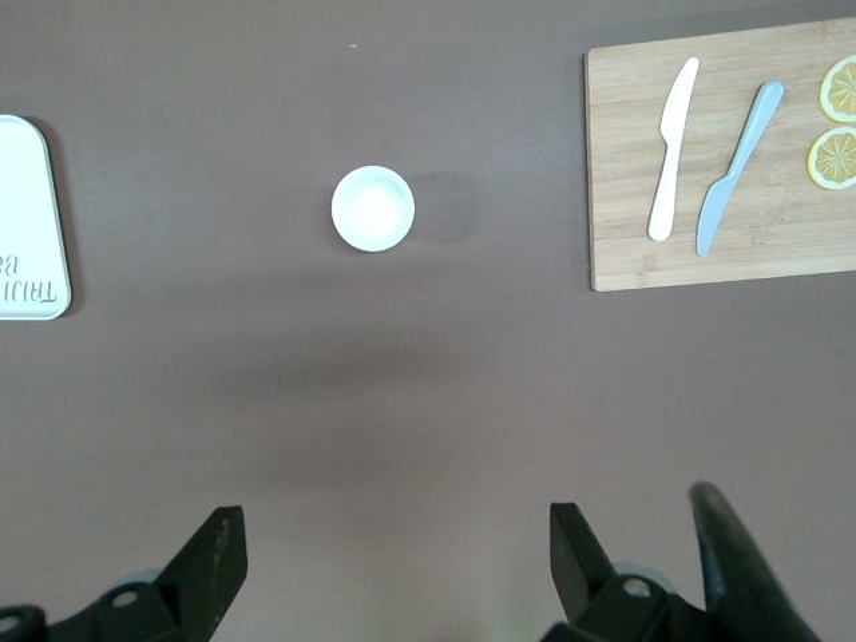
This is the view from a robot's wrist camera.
Tell me the sideways distance I'd have to cover to line up with the white cup @ 372,199. Measure in millimeters. Reply in plain English.
About 40 mm left.

In the gripper frame, what's the up/down move from the current aim to the white cup @ 372,199? Measure in millimeters. Reply in plain English.
136 mm up relative to the gripper axis.

the depth at the white cup @ 372,199? Measure in millimeters. Reply in plain English.
I'd estimate 480 mm.

